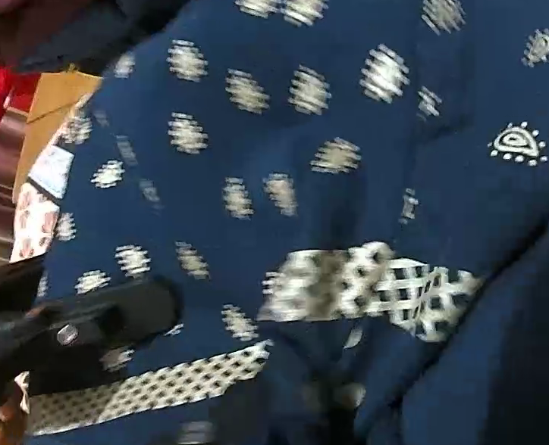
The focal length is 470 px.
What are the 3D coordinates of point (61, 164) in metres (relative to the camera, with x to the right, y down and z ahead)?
(-0.193, -0.050, 0.386)

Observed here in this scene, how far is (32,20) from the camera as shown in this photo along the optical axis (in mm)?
264

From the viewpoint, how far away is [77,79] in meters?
0.710

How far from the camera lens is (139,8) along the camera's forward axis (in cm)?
27.2

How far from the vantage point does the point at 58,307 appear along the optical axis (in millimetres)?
137

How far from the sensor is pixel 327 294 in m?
0.118

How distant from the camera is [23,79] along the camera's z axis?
1.063m

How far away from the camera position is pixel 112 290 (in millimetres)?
144

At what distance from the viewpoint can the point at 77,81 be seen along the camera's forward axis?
0.707 m

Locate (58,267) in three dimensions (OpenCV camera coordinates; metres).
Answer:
(-0.080, 0.016, 0.159)

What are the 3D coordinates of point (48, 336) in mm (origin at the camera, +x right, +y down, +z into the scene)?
(-73, 34, 133)

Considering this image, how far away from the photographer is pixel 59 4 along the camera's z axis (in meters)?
0.253
